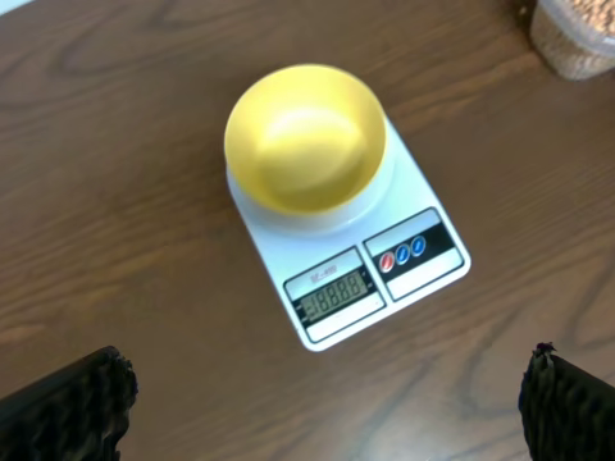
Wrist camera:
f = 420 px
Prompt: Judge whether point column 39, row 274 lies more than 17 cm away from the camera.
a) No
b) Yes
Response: b)

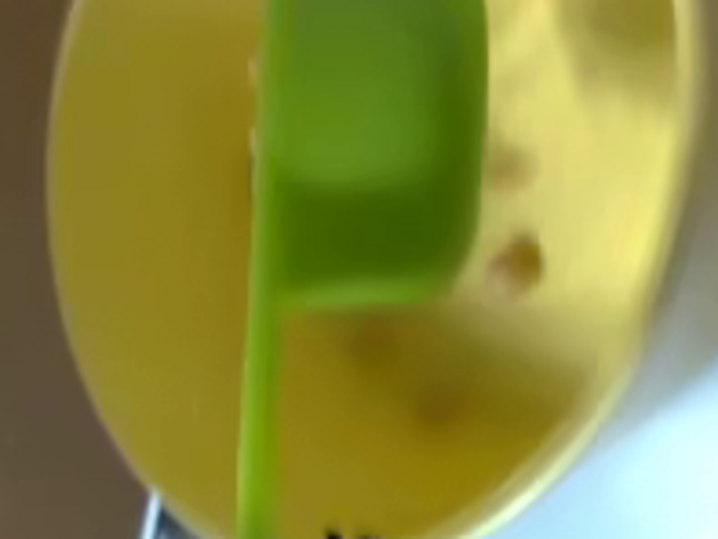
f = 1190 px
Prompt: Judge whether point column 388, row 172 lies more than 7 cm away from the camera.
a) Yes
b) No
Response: a)

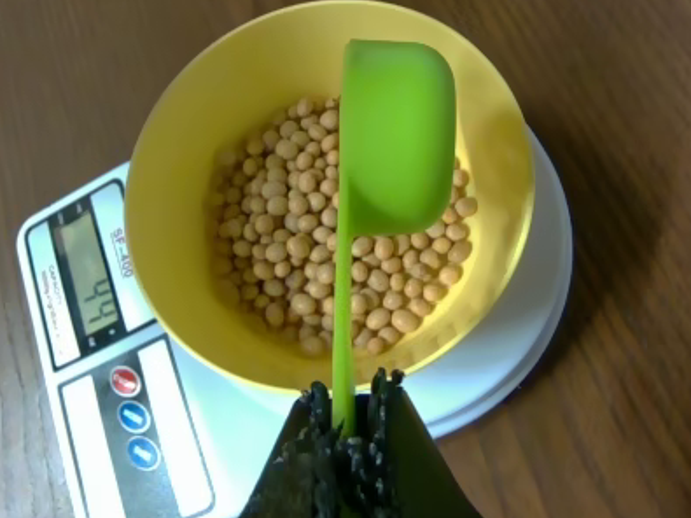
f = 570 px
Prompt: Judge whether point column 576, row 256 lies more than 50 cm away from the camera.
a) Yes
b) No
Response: b)

